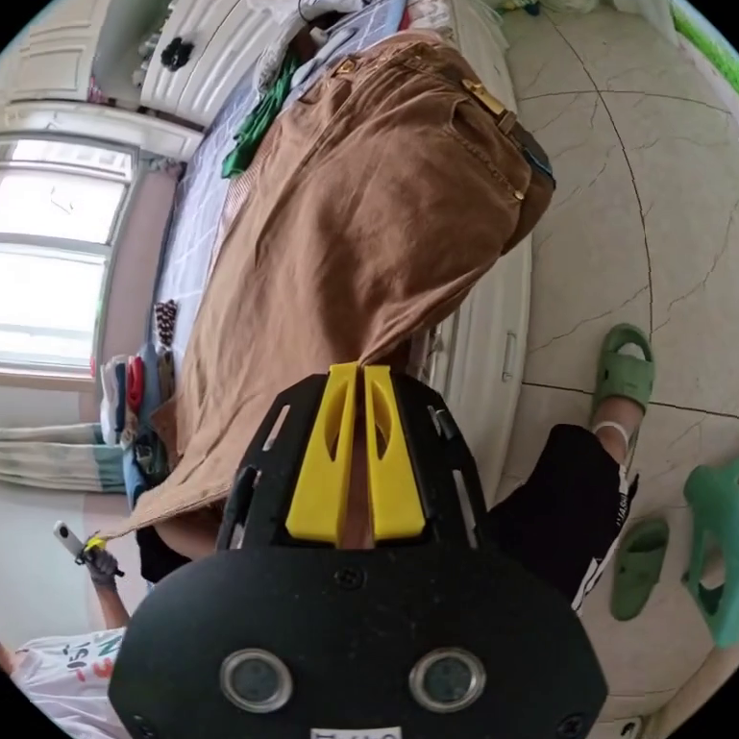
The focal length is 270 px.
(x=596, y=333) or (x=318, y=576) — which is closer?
(x=318, y=576)

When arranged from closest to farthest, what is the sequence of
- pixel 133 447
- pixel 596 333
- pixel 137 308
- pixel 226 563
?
pixel 226 563 < pixel 596 333 < pixel 133 447 < pixel 137 308

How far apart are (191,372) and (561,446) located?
80.0cm

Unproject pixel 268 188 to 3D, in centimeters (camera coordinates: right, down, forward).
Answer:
(-17.3, -30.9, 38.5)

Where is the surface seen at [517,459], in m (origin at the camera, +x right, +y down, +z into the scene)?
(0.392, 0.238, 0.630)

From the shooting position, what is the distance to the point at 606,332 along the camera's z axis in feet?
1.615

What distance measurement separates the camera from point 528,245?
1.912 feet

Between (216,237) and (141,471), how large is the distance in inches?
29.90

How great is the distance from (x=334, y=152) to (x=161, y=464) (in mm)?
967

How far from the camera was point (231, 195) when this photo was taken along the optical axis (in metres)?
0.596

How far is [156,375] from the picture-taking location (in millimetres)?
793

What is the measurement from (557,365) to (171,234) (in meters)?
2.377

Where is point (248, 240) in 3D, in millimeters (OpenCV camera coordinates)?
(-211, -224, 414)

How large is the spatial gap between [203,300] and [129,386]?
18.45 inches

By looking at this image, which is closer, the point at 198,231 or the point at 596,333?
the point at 596,333

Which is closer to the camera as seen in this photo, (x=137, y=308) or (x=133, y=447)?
(x=133, y=447)

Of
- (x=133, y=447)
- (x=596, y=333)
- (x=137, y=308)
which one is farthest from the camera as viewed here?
(x=137, y=308)

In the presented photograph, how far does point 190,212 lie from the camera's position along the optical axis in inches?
42.81

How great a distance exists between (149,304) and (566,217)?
2497mm

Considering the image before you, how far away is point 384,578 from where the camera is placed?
1.76 inches

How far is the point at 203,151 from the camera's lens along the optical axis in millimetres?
1196

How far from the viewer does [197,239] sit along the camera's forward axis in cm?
84.3

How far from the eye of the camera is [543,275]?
1.975 ft
